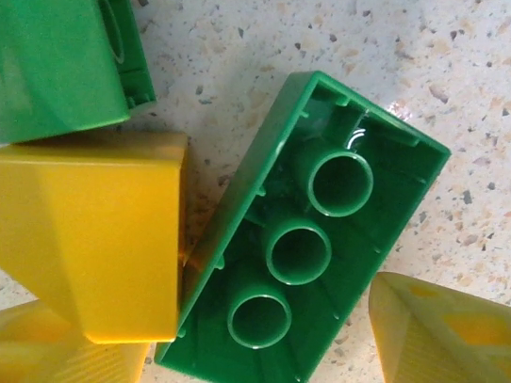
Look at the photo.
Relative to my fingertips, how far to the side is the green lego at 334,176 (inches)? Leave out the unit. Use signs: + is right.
+0.6
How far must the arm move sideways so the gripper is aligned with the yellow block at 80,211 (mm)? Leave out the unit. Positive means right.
-29
